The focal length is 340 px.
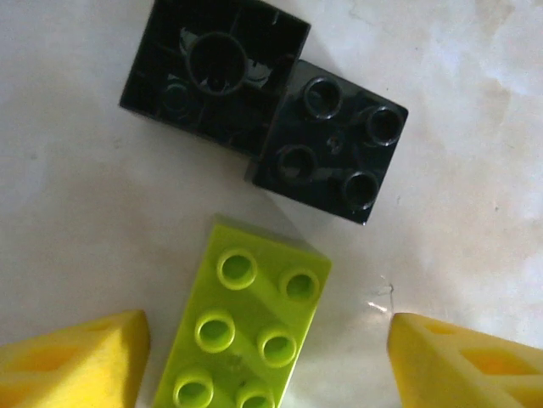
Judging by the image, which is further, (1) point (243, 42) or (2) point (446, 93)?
(2) point (446, 93)

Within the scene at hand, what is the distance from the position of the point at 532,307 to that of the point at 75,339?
0.148 m

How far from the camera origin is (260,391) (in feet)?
0.267

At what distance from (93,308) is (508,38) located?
0.498ft

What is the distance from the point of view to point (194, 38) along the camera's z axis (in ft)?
0.228

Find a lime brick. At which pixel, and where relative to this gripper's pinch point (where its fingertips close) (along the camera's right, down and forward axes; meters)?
(246,314), offset (-0.006, -0.008, -0.013)

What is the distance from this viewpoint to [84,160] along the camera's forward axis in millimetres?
89

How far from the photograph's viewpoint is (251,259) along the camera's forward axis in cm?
7.7

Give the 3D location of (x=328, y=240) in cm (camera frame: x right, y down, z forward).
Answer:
(2.0, 1.1, 10.4)

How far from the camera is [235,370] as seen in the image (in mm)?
83

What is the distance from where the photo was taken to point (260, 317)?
0.082m

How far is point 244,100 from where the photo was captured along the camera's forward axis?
0.073 metres

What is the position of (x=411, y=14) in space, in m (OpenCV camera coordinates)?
(0.044, -0.058, 0.100)

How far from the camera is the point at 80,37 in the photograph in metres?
0.085

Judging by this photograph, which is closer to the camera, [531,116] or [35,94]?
[35,94]

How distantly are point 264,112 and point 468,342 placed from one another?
0.222 feet

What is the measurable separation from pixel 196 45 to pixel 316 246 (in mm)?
65
